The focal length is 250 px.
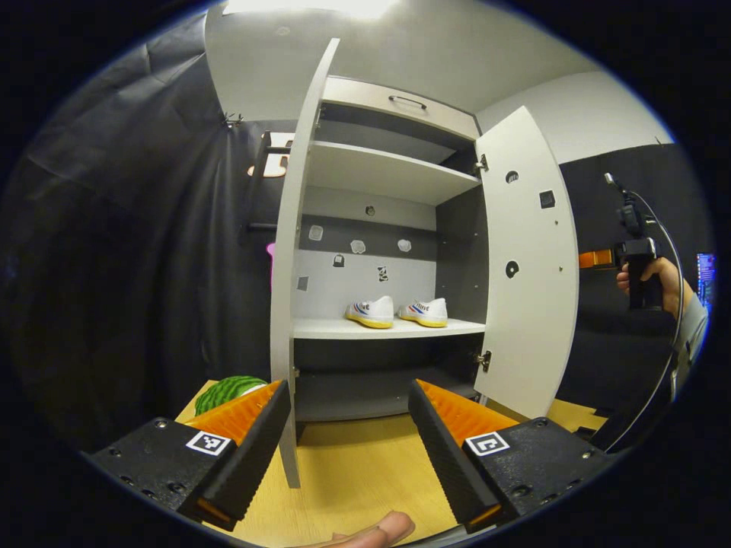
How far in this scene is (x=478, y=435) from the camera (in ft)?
0.218

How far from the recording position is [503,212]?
50.3cm

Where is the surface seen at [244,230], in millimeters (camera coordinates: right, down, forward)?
(-468, -192, 846)

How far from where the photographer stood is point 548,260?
0.378 m

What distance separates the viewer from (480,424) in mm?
81

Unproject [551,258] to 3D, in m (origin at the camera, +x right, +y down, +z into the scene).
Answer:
(0.363, -0.036, 0.371)

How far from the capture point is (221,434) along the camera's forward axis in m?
0.067

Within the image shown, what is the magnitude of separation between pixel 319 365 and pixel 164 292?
1.867ft

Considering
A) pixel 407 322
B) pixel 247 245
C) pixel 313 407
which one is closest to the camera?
pixel 313 407

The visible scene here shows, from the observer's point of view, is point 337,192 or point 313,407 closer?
point 313,407

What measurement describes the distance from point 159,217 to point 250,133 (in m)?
0.650

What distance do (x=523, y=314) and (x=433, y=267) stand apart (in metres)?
0.372

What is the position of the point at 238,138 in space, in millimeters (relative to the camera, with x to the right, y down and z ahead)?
(-559, -702, 829)

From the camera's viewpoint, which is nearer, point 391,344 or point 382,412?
point 382,412

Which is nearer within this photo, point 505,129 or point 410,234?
point 505,129

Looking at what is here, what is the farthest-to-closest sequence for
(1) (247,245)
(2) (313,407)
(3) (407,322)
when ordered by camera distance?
(1) (247,245)
(3) (407,322)
(2) (313,407)

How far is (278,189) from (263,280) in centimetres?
41.3

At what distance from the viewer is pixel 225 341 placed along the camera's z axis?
0.826 m

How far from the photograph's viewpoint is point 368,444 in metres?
0.422

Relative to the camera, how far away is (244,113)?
79.7 cm

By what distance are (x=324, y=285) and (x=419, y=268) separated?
0.304m

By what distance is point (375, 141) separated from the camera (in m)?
0.653

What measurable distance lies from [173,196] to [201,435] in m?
0.798
